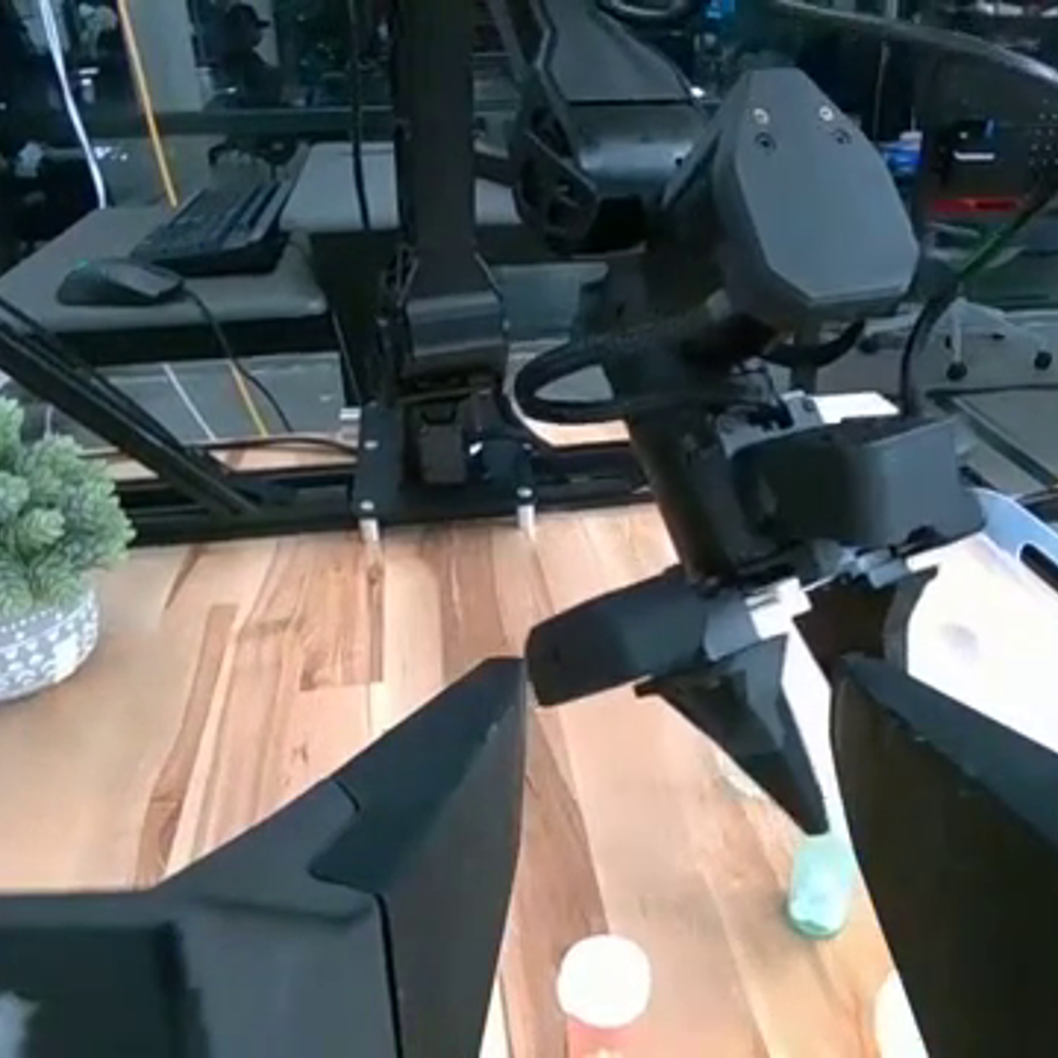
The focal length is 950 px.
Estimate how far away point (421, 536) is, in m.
0.635
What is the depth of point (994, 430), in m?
3.014
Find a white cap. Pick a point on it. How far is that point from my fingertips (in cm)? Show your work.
Where the fingertips would meet: at (699, 690), depth ≈ 10.9 cm
White cap: at (603, 980), depth ≈ 26.3 cm
Forward = object depth - fingertip depth = 26.3 - 10.9 = 15.4 cm
Right of the fingertips ≈ -1.2 cm
Down from the fingertips ≈ 10.7 cm
Distance = sqrt(forward^2 + right^2 + down^2) = sqrt(15.4^2 + (-1.2)^2 + 10.7^2) = 18.8 cm
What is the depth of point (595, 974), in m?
0.266
